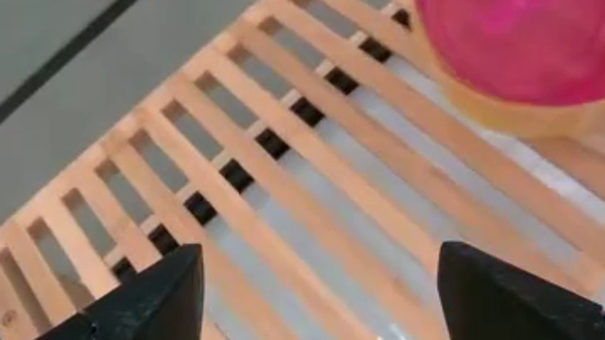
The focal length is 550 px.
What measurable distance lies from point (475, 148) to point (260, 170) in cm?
11.4

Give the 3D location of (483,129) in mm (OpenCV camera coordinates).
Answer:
(94, -21, 292)

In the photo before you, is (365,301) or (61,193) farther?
(61,193)

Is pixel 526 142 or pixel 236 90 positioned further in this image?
pixel 236 90

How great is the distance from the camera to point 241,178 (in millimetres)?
319

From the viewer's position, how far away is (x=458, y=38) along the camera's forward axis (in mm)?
263

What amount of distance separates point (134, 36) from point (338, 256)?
64.01 inches

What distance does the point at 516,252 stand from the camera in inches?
10.21

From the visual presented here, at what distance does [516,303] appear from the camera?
80 mm

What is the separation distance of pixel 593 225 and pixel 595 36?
3.38 inches

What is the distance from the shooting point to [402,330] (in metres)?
0.26

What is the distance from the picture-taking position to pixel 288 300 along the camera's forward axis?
0.935ft

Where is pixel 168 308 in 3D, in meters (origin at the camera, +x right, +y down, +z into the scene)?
(-0.020, 0.021, 0.080)

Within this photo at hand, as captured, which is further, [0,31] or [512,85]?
[0,31]

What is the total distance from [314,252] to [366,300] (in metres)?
0.05

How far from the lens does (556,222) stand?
0.858 ft

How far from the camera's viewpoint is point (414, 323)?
255 mm

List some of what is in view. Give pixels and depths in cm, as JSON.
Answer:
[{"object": "yellow bowl", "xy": [521, 117], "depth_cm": 25.9}]
